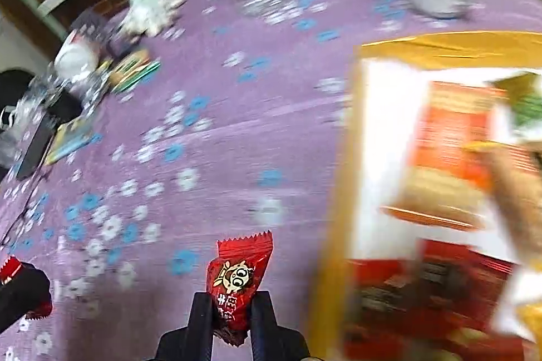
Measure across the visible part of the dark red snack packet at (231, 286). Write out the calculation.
Actual size ≈ 3.9 cm
Edges: (217, 335), (246, 237)
Size in pixels = √((246 − 217)² + (335 − 237)²) = 102 px
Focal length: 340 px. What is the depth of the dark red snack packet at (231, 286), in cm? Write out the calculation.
Distance = focal length × actual size / size in pixels = 340 × 3.9 / 102 = 13.0 cm
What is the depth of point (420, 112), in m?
0.23
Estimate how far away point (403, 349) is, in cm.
16.4
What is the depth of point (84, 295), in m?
0.32
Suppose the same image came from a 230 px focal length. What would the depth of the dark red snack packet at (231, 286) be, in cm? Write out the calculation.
Distance = focal length × actual size / size in pixels = 230 × 3.9 / 102 = 8.8 cm
